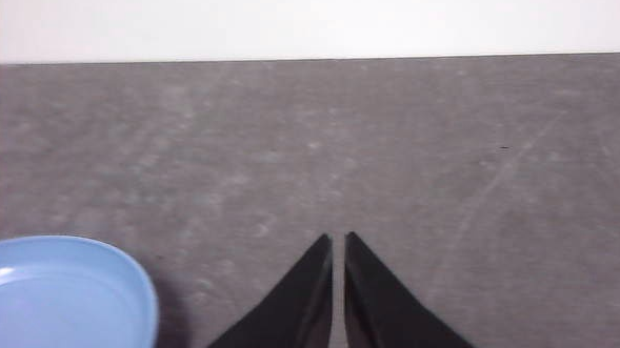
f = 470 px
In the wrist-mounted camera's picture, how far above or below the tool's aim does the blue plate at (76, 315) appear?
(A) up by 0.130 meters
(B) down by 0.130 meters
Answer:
B
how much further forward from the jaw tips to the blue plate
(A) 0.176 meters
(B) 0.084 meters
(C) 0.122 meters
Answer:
C
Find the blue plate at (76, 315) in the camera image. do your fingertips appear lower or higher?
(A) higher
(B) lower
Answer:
A
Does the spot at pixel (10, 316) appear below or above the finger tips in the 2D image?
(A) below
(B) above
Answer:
A
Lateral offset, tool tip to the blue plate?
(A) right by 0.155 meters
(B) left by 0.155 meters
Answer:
B
